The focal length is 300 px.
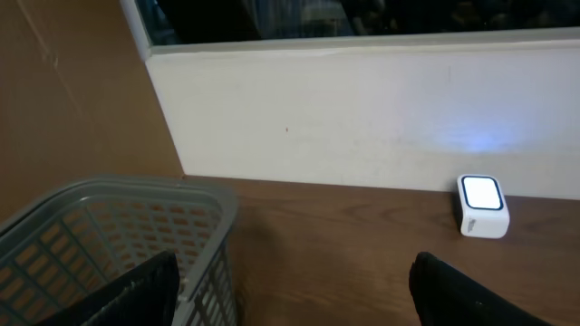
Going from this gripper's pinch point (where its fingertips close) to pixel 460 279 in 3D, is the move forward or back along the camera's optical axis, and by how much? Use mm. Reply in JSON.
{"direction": "back", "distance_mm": 24}

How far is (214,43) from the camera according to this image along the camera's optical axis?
2.332 feet

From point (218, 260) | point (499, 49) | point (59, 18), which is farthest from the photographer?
point (499, 49)

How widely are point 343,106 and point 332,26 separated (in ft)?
0.577

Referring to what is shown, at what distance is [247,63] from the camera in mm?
687

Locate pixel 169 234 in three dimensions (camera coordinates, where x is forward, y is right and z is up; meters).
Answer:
(0.467, -0.195, -0.114)

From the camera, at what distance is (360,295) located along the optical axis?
55.0 cm

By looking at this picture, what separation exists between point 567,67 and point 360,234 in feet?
1.699

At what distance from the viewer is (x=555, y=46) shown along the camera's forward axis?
54.1 centimetres

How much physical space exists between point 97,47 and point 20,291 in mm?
462

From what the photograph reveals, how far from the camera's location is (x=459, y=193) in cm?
64.7

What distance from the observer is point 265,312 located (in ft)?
1.769

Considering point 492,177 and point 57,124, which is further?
point 492,177

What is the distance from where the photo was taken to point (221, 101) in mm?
760

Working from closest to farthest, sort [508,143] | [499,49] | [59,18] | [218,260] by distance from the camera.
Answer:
[218,260]
[59,18]
[499,49]
[508,143]

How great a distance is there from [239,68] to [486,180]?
2.027 ft

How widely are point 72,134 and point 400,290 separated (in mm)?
688

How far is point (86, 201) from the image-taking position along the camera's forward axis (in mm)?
449

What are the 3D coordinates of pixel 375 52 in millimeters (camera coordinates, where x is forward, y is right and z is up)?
(615, 175, 232)

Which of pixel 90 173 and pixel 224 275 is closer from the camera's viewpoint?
pixel 224 275

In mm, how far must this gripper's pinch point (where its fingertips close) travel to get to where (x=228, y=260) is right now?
339

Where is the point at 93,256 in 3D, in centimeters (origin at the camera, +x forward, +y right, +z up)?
(47.7, -32.5, -15.3)

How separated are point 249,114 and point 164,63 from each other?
0.245 meters

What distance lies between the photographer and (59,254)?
16.74 inches

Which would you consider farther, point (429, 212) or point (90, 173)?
point (429, 212)

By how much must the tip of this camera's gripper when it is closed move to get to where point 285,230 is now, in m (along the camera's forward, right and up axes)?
(0.607, -0.014, -0.126)

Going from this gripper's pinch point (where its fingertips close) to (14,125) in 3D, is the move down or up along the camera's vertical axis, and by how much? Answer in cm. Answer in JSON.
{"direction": "up", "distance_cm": 9.4}
